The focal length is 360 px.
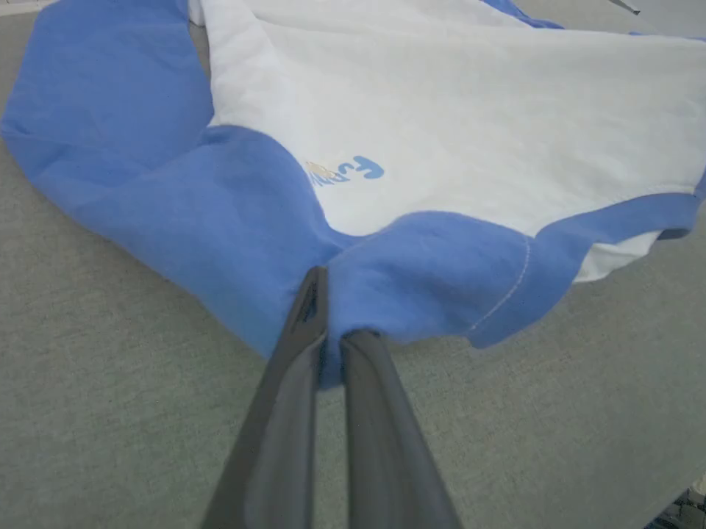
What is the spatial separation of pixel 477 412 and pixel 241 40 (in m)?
0.275

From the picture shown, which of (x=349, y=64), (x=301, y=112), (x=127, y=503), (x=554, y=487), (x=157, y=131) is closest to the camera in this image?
(x=127, y=503)

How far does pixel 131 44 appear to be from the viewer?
23.3 cm

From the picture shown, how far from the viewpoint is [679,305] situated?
9.80 inches

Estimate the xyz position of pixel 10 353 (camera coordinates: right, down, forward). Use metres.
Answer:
(-0.142, 0.038, 0.133)

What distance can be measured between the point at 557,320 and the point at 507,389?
55 millimetres

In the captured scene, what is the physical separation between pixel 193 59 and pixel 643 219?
11.43 inches

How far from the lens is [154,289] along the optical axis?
158 mm

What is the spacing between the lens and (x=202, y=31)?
0.860ft

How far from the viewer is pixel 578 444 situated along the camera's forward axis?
0.628ft

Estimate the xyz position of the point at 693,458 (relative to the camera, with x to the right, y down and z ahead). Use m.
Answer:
(0.184, 0.106, 0.205)

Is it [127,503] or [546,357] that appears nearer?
[127,503]

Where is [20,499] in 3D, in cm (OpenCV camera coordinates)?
(-12.4, 8.9, 11.8)

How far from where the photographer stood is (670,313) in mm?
244

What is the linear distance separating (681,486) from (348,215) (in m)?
0.225

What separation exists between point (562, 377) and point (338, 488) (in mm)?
134

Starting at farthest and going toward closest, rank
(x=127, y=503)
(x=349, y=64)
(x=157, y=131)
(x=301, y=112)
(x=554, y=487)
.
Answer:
(x=349, y=64) → (x=301, y=112) → (x=157, y=131) → (x=554, y=487) → (x=127, y=503)

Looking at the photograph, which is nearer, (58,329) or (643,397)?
(58,329)

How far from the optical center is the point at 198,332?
0.157 metres

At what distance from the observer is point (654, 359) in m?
0.226

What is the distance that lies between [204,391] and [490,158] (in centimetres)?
22.1

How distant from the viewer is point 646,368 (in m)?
0.222

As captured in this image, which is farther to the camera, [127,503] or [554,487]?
[554,487]
